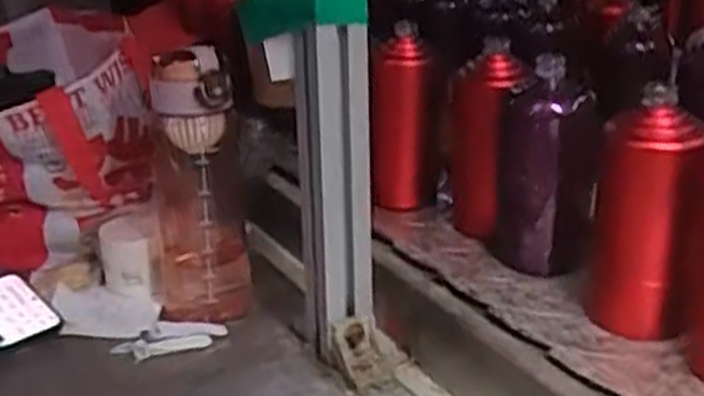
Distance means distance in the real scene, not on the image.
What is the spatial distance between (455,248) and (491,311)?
0.436 feet

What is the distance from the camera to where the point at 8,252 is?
2.810 ft

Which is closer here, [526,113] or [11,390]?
[11,390]

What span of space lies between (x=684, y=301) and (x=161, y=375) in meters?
0.405

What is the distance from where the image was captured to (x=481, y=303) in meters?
0.742

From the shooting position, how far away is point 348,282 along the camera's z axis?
687mm

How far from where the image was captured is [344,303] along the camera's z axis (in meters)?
0.689

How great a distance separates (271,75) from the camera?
663mm

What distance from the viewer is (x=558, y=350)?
2.165 feet

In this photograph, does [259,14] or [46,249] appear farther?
[46,249]

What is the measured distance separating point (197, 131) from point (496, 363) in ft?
0.968

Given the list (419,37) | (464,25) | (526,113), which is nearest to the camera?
(526,113)

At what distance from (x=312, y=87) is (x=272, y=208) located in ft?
1.355

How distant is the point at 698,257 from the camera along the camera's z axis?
63.7 cm

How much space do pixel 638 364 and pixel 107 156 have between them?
489mm

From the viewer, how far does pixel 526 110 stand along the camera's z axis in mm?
781

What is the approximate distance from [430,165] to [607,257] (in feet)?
0.951

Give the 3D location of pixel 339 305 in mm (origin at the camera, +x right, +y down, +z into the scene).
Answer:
(-10, 83, 687)

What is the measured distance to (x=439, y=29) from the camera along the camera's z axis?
1325mm

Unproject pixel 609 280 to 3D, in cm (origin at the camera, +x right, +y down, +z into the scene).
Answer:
(20.5, 6.6, 70.3)

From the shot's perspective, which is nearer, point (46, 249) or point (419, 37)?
point (46, 249)

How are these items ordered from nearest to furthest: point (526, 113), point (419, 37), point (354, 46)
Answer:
point (354, 46)
point (526, 113)
point (419, 37)

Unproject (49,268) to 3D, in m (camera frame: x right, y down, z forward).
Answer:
(-0.288, 0.067, 0.854)
